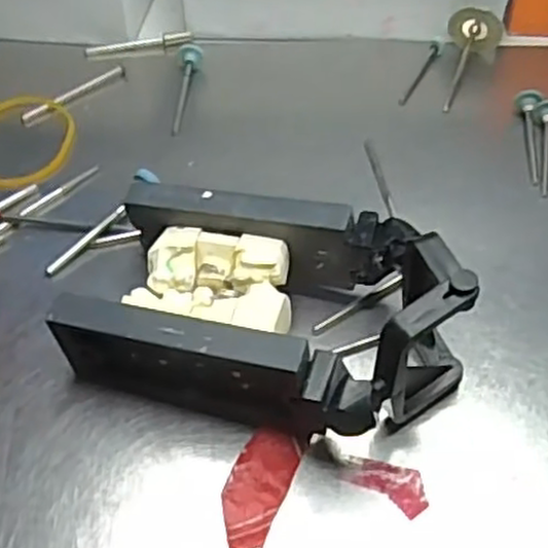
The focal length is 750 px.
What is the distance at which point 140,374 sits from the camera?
188 mm

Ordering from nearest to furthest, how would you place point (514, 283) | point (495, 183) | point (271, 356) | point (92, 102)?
point (271, 356) < point (514, 283) < point (495, 183) < point (92, 102)

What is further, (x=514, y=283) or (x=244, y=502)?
(x=514, y=283)

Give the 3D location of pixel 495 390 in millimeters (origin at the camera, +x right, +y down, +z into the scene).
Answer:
(57, 30, 193)

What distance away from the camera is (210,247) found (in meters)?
0.201

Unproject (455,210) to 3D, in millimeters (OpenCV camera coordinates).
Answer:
(59, -21, 239)

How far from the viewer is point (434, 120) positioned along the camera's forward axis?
0.882 ft

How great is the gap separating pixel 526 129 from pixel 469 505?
143mm

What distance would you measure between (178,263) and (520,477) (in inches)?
4.00

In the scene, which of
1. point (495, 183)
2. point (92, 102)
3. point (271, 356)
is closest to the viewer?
point (271, 356)

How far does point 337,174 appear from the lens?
0.251 meters

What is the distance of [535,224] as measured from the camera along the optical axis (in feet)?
0.771

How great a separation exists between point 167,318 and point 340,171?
0.100 meters

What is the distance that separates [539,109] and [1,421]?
7.88 inches

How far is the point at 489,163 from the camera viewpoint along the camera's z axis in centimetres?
25.2

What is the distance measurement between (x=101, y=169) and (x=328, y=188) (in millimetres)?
77

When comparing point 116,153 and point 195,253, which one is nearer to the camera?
point 195,253

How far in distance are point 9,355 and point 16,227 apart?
0.160ft

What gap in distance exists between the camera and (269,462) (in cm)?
18.1

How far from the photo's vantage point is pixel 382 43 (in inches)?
12.30

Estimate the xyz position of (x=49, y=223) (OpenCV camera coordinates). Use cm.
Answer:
(-7.1, -1.6, 23.9)

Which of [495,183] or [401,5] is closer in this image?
[495,183]

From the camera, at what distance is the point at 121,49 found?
30.3 cm
